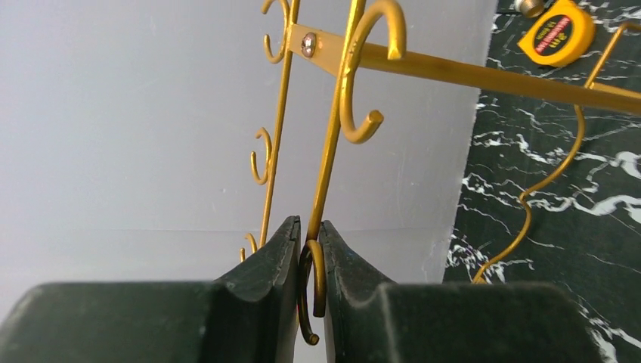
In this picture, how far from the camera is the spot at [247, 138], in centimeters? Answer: 35.0 centimeters
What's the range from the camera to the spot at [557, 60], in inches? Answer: 13.2 inches
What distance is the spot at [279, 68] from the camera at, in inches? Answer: 13.6 inches
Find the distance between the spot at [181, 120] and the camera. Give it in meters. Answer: 0.324 meters
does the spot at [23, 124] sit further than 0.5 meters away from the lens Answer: nope
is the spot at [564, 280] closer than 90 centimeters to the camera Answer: yep
